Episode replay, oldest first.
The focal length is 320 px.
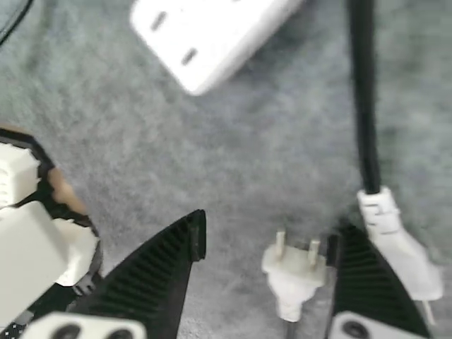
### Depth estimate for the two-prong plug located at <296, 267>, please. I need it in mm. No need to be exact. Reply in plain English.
126 mm, roughly.

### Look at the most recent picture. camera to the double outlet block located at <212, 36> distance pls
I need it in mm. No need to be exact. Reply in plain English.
I'd estimate 80 mm.

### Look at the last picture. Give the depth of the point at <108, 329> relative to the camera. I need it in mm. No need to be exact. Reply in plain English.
Around 71 mm.

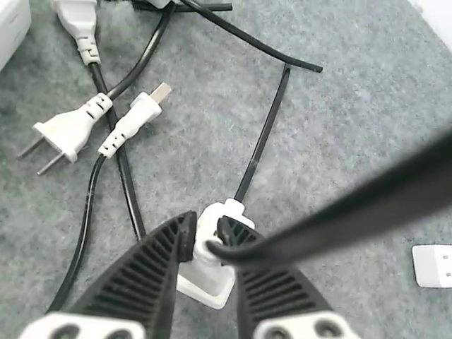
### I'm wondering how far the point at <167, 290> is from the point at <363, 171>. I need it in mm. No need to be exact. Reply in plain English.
I get 204 mm.

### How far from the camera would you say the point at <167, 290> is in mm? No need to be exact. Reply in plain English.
About 92 mm.

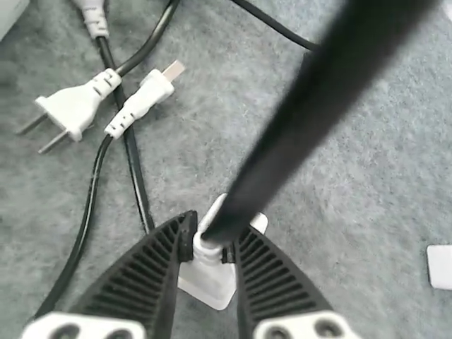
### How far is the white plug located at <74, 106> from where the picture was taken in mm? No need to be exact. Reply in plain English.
I'd say 145 mm.

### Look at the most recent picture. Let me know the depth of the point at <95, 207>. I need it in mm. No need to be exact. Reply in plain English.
148 mm, roughly.

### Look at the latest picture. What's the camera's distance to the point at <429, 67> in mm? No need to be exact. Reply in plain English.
Depth: 286 mm.

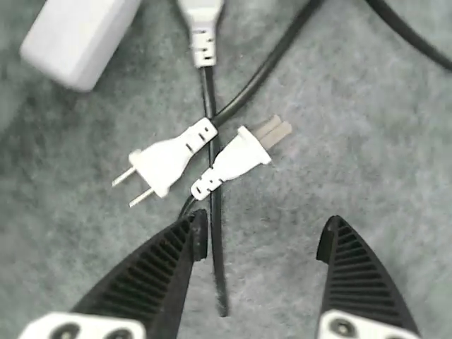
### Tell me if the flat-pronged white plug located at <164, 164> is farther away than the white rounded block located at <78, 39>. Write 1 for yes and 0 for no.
1

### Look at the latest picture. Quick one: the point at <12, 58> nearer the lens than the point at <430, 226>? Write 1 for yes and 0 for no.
1

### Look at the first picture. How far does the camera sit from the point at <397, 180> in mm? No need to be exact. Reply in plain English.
It's about 98 mm away.

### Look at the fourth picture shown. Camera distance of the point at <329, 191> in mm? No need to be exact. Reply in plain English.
Around 168 mm.

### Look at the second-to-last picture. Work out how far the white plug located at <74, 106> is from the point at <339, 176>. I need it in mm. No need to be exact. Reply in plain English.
Best guess: 161 mm.

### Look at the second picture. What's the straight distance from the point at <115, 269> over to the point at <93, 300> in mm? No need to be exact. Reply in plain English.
I get 12 mm.

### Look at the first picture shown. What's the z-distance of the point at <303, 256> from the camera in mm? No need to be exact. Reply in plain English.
That's 128 mm.

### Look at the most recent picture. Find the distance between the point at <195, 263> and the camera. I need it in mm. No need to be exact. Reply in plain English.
Roughly 165 mm.

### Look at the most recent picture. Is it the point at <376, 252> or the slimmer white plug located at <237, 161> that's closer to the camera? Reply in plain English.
The slimmer white plug located at <237, 161>, I think.

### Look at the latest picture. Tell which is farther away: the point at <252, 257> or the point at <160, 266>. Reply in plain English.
The point at <252, 257>.

